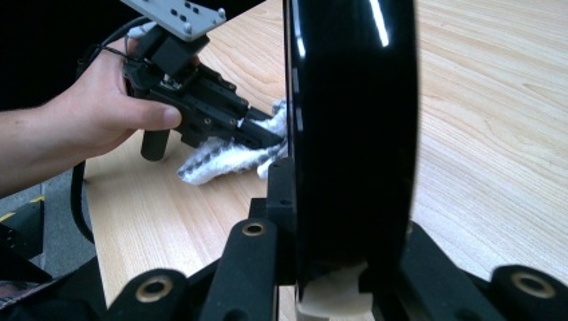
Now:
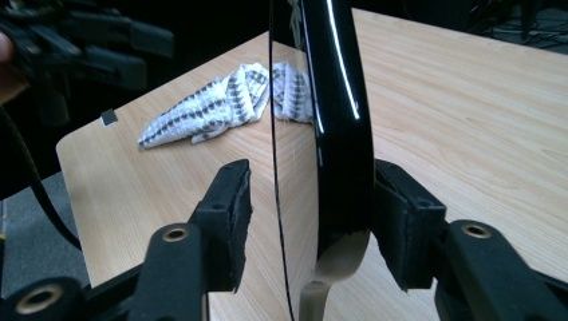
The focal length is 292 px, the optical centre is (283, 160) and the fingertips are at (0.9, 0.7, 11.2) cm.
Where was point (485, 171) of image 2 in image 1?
[544, 149]
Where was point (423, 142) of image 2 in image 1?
[466, 113]
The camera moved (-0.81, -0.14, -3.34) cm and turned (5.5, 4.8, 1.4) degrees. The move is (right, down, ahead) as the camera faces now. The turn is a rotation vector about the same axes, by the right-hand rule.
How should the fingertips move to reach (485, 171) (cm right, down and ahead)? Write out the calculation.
Same point in image 1: (544, 149)
Lens distortion: small
Corrected for the turn = (544, 149) rotated by (-5.5, -4.8, -1.4) degrees = (503, 171)
Shift in x = 503 - 485 = 18 px
Pixels from centre = 503 - 283 = 220 px
Depth = (focal length * move right - pixels from centre * move ahead) / shift = (292 * (-0.81) - 220 * (-3.34)) / 18 = (-236.52 - (-734.8)) / 18 = 498.28 / 18 = 27.7 cm
Right of the camera ≈ 19.4 cm
Down from the camera ≈ 1.1 cm
Offset = (right, down, depth) - fingertips = (19.4, 1.1, 27.7) - (0.9, 0.7, 11.2) = (18.5, 0.4, 16.5) cm
Would closing now pinch that exact spot? no
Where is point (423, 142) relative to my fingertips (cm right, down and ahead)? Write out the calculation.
Same point in image 1: (466, 113)
Lens distortion: small
Corrected for the turn = (466, 113) rotated by (-5.5, -4.8, -1.4) degrees = (431, 139)
Shift in x = 431 - 423 = 8 px, too small to triangulate
Depth ≈ 31.9 cm
Right of the camera = (x - centre x) * depth / focal length = (423 - 283) * 31.9 / 292 = 15.3 cm
Down from the camera = (y - centre y) * depth / focal length = (142 - 160) * 31.9 / 292 = -2.0 cm
Offset = (right, down, depth) - fingertips = (15.3, -2.0, 31.9) - (0.9, 0.7, 11.2) = (14.4, -2.7, 20.7) cm
Would closing now pinch that exact spot? no
